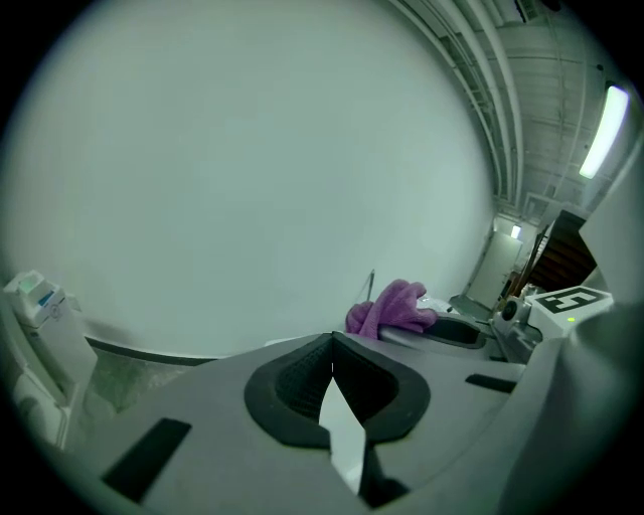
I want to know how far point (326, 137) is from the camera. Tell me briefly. Roughly 0.556m from the viewpoint.
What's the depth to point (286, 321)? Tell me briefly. 0.857m or so.
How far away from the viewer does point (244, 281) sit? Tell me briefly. The depth is 0.652m.
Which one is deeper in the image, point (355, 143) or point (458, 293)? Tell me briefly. Looks like point (458, 293).
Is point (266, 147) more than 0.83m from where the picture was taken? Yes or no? no
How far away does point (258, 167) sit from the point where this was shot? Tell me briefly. That's 0.500m.
